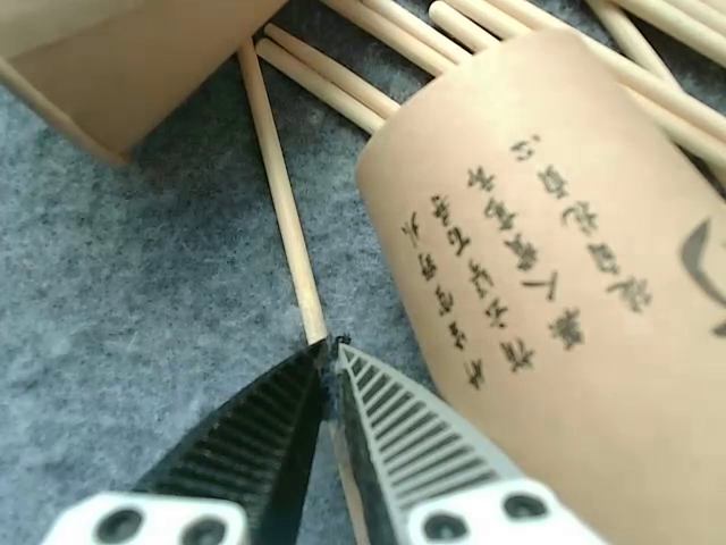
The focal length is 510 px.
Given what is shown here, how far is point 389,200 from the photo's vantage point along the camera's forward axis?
0.313 feet

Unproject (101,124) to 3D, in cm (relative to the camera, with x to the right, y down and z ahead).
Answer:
(-5.4, -3.0, 10.6)

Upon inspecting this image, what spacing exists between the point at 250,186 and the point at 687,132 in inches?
4.54

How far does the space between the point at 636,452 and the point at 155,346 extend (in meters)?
0.117

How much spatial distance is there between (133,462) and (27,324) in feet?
0.161

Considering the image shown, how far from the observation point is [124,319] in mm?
141

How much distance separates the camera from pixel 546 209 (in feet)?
0.257

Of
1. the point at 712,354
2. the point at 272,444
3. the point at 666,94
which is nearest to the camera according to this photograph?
the point at 712,354

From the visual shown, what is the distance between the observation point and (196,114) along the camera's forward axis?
14.7 centimetres

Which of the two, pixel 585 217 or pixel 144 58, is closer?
pixel 585 217

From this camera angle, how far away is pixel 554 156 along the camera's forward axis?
0.260ft

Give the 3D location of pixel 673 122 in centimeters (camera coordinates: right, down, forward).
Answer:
(7.9, -3.8, 13.1)

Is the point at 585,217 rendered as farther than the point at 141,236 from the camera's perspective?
No

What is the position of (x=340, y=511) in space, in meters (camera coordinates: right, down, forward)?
(-0.005, 0.061, 0.130)

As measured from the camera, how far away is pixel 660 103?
0.132m

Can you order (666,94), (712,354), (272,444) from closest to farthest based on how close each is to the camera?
(712,354) < (272,444) < (666,94)

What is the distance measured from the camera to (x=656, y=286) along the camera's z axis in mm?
71

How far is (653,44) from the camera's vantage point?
0.142 meters

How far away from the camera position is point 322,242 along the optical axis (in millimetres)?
140

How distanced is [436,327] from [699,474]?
0.139ft

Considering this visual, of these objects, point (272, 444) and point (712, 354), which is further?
point (272, 444)

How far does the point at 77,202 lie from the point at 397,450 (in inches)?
4.62
